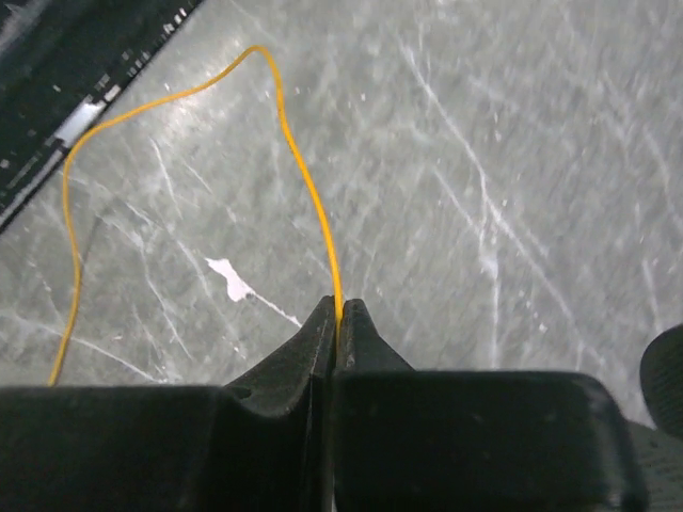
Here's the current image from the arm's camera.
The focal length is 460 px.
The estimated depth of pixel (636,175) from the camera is 35.0 centimeters.
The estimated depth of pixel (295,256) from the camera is 30.8 centimeters.
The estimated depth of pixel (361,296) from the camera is 31.5 centimeters.
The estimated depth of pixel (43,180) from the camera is 28.5 centimeters.
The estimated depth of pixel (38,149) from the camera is 28.4 centimeters.
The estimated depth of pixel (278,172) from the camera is 30.7 centimeters.
